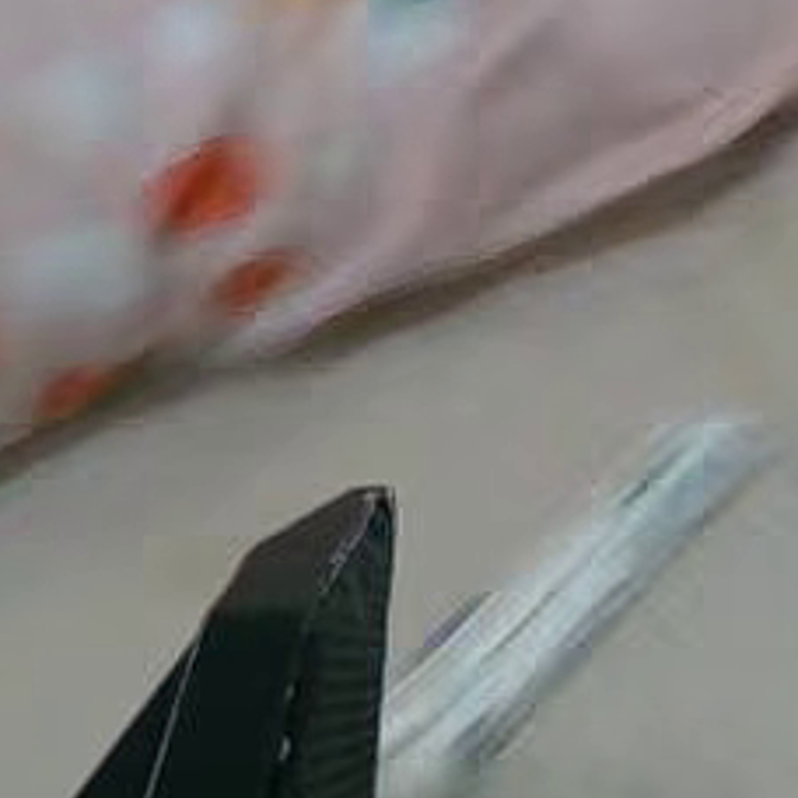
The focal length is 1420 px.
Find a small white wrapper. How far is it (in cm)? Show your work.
Pixel: (561, 593)
Edges: (520, 571), (597, 642)
Span in the image = sqrt((597 - 520)**2 + (642 - 571)**2) = 105 px
True span ~ 3.0 cm
Distance from the camera = focal length * true span / span in the image = 1420 * 3.0 / 105 = 40.6 cm
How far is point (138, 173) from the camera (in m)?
0.339
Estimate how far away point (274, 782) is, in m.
0.077
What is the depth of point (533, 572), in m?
0.398
